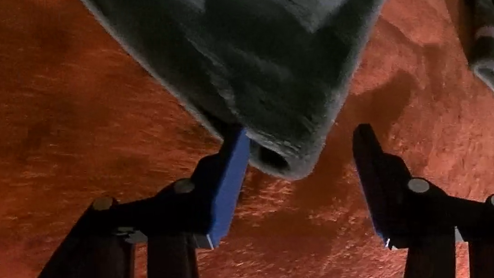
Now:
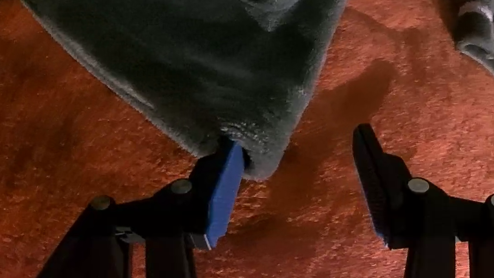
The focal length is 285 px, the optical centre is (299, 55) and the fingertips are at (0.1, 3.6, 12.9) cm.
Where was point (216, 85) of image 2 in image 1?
[256, 80]
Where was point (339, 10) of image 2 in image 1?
[374, 18]
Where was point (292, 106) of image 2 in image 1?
[328, 110]
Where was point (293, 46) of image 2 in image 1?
[331, 50]
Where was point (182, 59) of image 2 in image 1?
[225, 51]
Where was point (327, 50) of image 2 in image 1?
[360, 57]
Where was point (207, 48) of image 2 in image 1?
[251, 42]
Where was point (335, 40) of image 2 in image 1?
[367, 47]
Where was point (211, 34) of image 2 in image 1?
[255, 29]
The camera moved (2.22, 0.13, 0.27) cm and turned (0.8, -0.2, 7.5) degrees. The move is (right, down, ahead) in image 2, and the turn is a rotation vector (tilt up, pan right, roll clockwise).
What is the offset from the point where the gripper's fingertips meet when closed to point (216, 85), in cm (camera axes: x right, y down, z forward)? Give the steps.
Same point in image 1: (256, 80)
Lens distortion: small
With the camera's turn undone = (256, 80) rotated by (-0.8, 0.2, -7.5) degrees = (261, 89)
Shift in x = 261 - 216 = 45 px
Pixels from centre = 261 - 299 = -38 px
Depth = (focal length × move right - pixels from centre × move ahead) / shift = (285 × 2.22 - (-38) × 0.27) / 45 = (632.7 - (-10.26)) / 45 = 642.96 / 45 = 14.3 cm
Right of the camera = (x - centre x) × depth / focal length = (216 - 299) × 14.3 / 285 = -4.2 cm
Down from the camera = (y - centre y) × depth / focal length = (85 - 55) × 14.3 / 285 = 1.5 cm
From the fingertips = (right, down, depth) - fingertips = (-4.2, 1.5, 14.3) - (0.1, 3.6, 12.9) = (-4.3, -2.1, 1.4) cm
Would the fingertips close on that exact spot? no
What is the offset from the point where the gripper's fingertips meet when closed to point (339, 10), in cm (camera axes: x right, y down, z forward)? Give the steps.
Same point in image 1: (374, 18)
Lens distortion: small
With the camera's turn undone = (374, 18) rotated by (-0.8, 0.2, -7.5) degrees = (370, 12)
Shift in x = 370 - 339 = 31 px
Pixels from centre = 370 - 299 = 71 px
Depth = (focal length × move right - pixels from centre × move ahead) / shift = (285 × 2.22 - 71 × 0.27) / 31 = (632.7 - 19.17) / 31 = 613.53 / 31 = 19.8 cm
Right of the camera = (x - centre x) × depth / focal length = (339 - 299) × 19.8 / 285 = 2.8 cm
Down from the camera = (y - centre y) × depth / focal length = (10 - 55) × 19.8 / 285 = -3.1 cm
From the fingertips = (right, down, depth) - fingertips = (2.8, -3.1, 19.8) - (0.1, 3.6, 12.9) = (2.7, -6.7, 6.9) cm
Would the fingertips close on that exact spot? no
